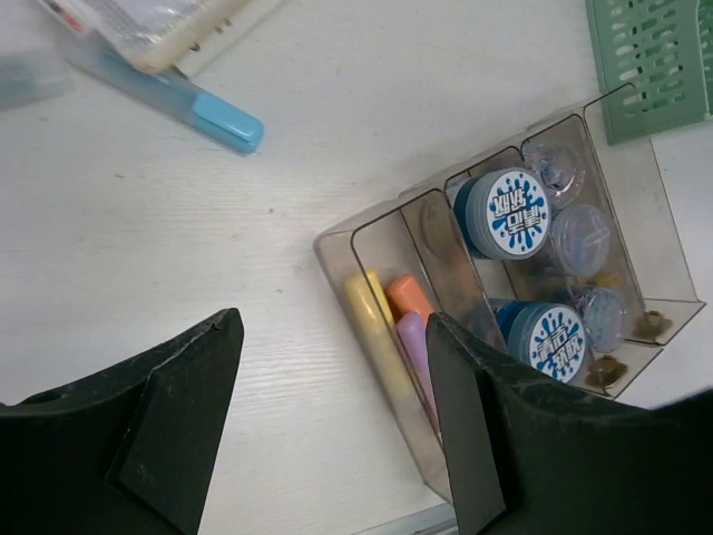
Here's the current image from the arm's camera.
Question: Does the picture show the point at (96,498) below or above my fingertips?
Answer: below

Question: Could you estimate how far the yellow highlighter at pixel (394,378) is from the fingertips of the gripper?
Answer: 19.3 centimeters

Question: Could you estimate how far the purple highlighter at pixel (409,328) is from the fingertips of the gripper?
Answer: 17.3 centimeters

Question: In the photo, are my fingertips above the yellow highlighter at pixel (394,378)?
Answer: yes

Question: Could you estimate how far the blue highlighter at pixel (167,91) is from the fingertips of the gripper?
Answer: 20.4 centimeters

